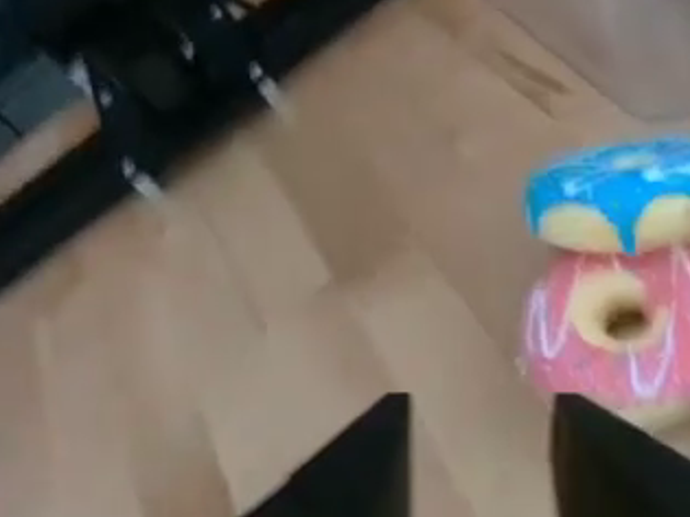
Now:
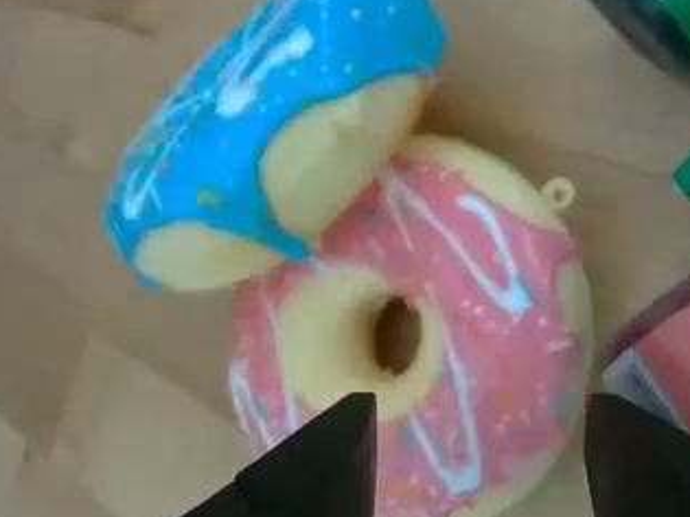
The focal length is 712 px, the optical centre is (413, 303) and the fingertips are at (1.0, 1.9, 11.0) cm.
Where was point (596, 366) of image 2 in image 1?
out of view
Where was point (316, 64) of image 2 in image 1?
out of view
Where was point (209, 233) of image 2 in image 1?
[602, 220]
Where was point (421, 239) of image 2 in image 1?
[681, 281]
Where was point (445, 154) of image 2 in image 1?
out of view
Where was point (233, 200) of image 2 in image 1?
[625, 212]
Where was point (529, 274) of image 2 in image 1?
out of view
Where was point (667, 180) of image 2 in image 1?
out of view
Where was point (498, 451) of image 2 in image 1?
[669, 389]
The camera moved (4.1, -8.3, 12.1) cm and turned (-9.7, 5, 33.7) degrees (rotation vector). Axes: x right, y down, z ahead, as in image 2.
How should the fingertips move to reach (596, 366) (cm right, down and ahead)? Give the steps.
Match in image 1: out of view, so can't triangulate
Estimated depth ≈ 14.3 cm
Right of the camera = (x - centre x) · depth / focal length = (596 - 413) · 14.3 / 712 = 3.7 cm
Down from the camera = (y - centre y) · depth / focal length = (366 - 303) · 14.3 / 712 = 1.3 cm
From the fingertips = (right, down, depth) - fingertips = (3.7, 1.3, 14.3) - (1.0, 1.9, 11.0) = (2.7, -0.6, 3.3) cm
Is that point where the fingertips would close? no
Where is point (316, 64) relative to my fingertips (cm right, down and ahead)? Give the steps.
Match in image 1: out of view, so can't triangulate
Estimated depth ≈ 11.4 cm
Right of the camera = (x - centre x) · depth / focal length = (316 - 413) · 11.4 / 712 = -1.6 cm
Down from the camera = (y - centre y) · depth / focal length = (64 - 303) · 11.4 / 712 = -3.8 cm
From the fingertips = (right, down, depth) - fingertips = (-1.6, -3.8, 11.4) - (1.0, 1.9, 11.0) = (-2.6, -5.7, 0.4) cm
Is that point where the fingertips would close? no
